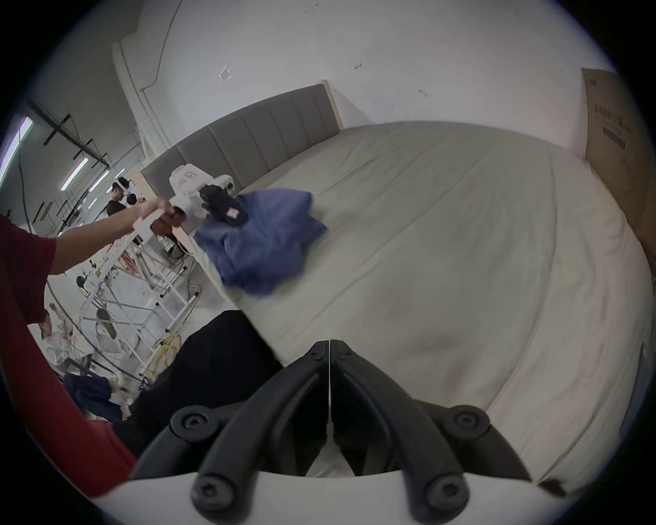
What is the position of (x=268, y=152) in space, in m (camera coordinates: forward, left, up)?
(0.815, 0.287, 0.535)

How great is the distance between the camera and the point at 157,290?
4.751ft

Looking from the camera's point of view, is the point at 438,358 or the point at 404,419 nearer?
the point at 404,419

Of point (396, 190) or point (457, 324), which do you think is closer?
point (457, 324)

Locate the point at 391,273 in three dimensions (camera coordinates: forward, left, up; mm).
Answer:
(236, -80, -14)

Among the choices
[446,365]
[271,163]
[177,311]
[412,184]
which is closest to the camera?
[446,365]

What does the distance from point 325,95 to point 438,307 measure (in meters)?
1.314

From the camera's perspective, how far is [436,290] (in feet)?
0.651

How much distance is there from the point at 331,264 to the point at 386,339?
13.7cm

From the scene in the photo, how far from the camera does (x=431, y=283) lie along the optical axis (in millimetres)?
207

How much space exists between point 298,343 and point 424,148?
0.618 m

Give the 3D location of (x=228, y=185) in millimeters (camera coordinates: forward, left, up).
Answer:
(378, 224, 173)

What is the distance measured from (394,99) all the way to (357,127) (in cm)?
30.5

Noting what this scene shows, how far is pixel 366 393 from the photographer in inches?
2.41

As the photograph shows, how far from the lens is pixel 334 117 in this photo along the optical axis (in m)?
1.020

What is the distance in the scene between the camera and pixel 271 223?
1.037 ft

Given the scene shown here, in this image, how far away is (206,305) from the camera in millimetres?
1072

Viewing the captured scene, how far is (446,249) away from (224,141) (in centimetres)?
88.5

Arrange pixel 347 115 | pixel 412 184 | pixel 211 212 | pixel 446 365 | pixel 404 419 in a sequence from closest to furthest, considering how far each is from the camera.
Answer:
pixel 404 419, pixel 446 365, pixel 211 212, pixel 412 184, pixel 347 115

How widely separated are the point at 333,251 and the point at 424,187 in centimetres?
23.0

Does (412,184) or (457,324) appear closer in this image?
(457,324)

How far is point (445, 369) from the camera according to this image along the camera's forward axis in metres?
0.143

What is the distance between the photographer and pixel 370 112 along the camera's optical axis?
929 mm
